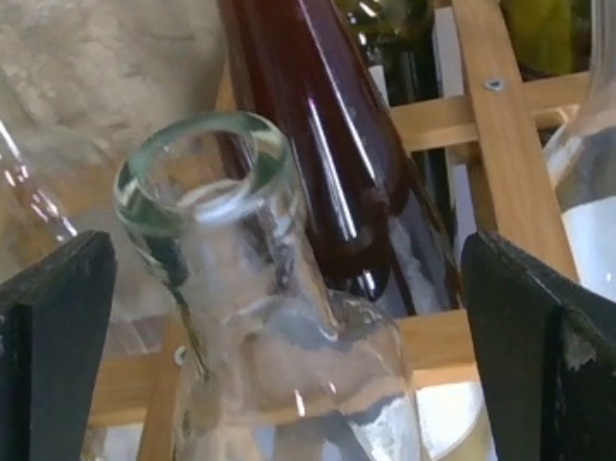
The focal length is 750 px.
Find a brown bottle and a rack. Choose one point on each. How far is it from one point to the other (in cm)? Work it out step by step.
Brown bottle: pixel (300, 73), depth ~ 21.6 cm
Rack: pixel (482, 124), depth ~ 26.7 cm
Offset in the image plane ~ 6.6 cm
Depth offset = 26.7 - 21.6 = 5.1 cm
Distance = sqrt(offset in the image plane**2 + depth offset**2) = sqrt(6.6**2 + 5.1**2) = 8.3 cm
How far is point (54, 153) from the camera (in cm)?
25.3
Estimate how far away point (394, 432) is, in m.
0.161
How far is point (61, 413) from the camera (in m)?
0.114
